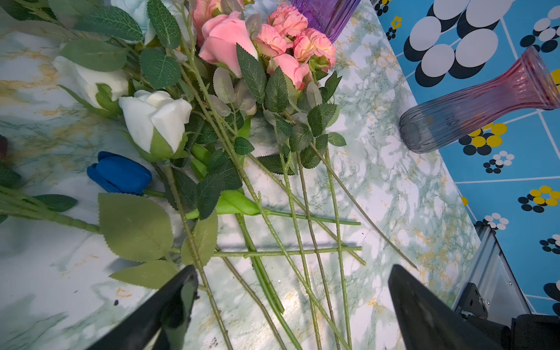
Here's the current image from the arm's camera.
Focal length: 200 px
Input: In a depth map from this camera where larger values mean farther, would the white rosebud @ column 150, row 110 have a larger value than the pink-grey vase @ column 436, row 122?
Output: No.
Input: Suppose the pink-grey vase stays put and the white rosebud gets nudged away from it. Seen from the camera, does the white rosebud slide left or right?
Output: Left.
Input: Which direction, left or right, do you sweep the pink-grey vase to get it closer to the gripper, as the camera sees it?
Output: Left.
Input: Which vertical edge of the picture, right or left, is furthest from the white rosebud?
Output: Right.
